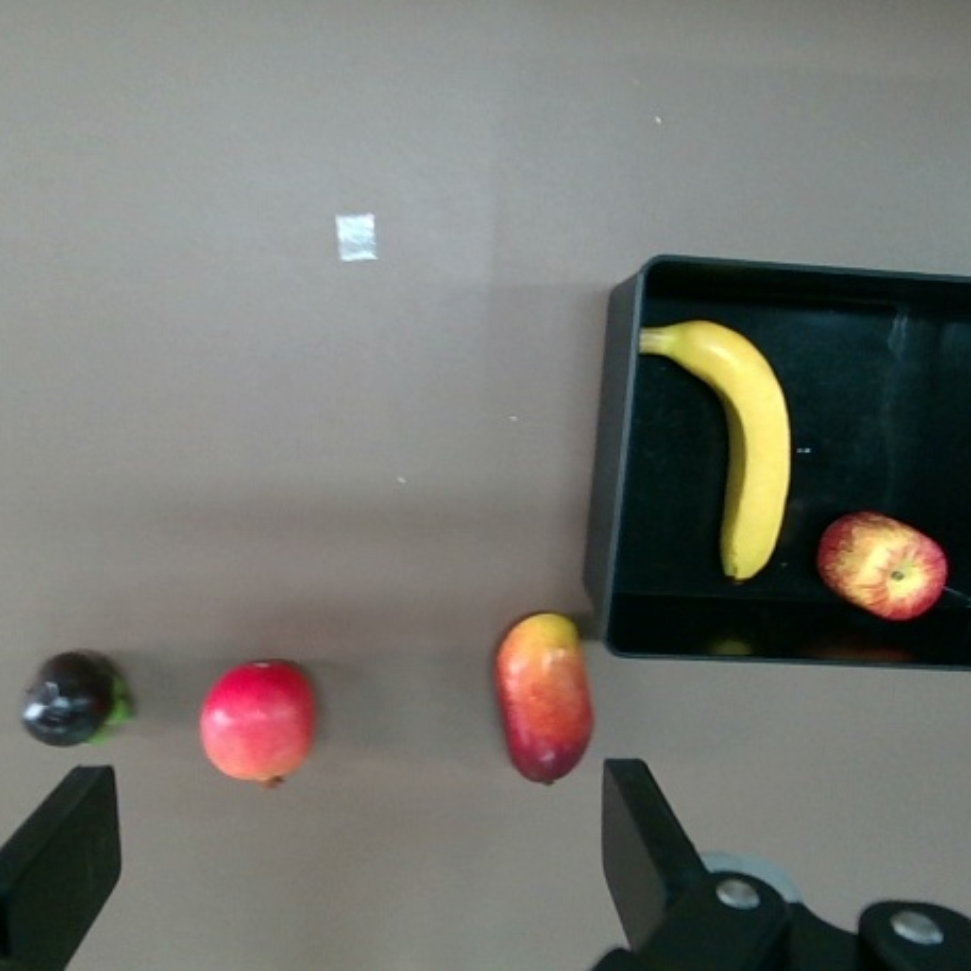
> Looking through the camera, which side of the banana does the red-yellow fruit near [540, 661] not sit on, right or left?
right
> Which is horizontally closer to the left edge of the image, the banana or the red-yellow fruit near [540, 661]?
the red-yellow fruit
